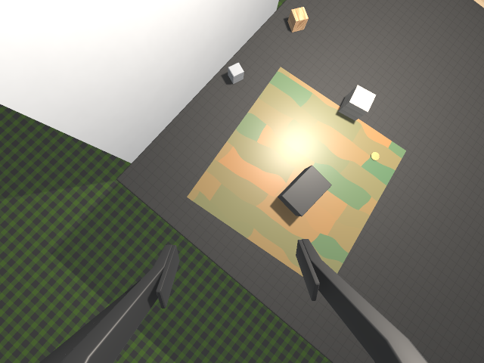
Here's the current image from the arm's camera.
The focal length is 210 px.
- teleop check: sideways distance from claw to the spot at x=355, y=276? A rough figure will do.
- 25 centimetres right
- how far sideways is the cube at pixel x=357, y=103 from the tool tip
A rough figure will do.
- 26 centimetres right
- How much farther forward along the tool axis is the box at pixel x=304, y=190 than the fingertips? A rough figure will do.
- Roughly 25 centimetres
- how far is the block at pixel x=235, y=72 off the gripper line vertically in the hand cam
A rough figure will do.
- 10 centimetres up
